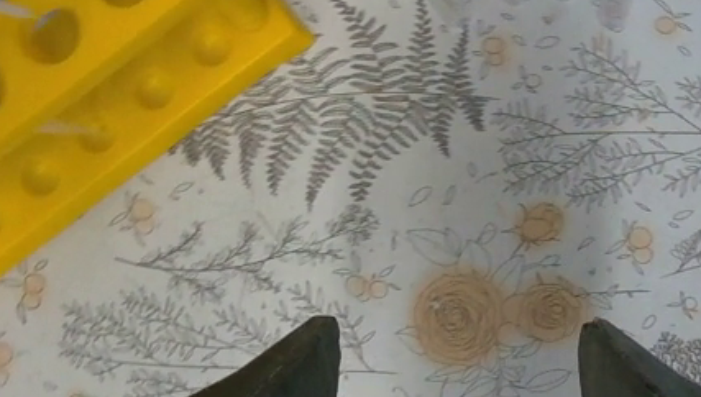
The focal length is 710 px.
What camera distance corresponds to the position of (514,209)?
314 millimetres

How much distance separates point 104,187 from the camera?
343 mm

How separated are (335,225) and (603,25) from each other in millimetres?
152

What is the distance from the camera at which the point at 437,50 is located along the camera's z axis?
0.328m

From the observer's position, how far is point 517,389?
0.306 m

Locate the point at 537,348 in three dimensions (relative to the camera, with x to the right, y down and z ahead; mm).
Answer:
(84, 67, 306)

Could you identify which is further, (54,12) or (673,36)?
(673,36)

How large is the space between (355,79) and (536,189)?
0.097 metres

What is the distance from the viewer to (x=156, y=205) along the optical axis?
345mm

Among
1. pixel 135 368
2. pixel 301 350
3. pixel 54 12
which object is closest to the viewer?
pixel 301 350

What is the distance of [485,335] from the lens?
12.24 inches

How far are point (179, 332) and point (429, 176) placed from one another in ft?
0.442

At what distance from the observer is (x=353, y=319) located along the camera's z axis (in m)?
0.323

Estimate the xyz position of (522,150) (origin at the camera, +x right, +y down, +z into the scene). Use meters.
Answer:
(0.078, -0.022, 0.316)

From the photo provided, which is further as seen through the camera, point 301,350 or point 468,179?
point 468,179

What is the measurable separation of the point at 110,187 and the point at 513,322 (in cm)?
19.3

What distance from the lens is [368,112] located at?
33.1 cm

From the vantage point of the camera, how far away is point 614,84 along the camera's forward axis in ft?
1.020

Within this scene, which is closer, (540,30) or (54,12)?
(54,12)

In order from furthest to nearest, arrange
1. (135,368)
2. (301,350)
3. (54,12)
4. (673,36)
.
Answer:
1. (135,368)
2. (673,36)
3. (54,12)
4. (301,350)

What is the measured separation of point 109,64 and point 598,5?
0.206 meters

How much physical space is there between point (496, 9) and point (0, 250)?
247mm

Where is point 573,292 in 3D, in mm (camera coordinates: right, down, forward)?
(100, 42, 305)
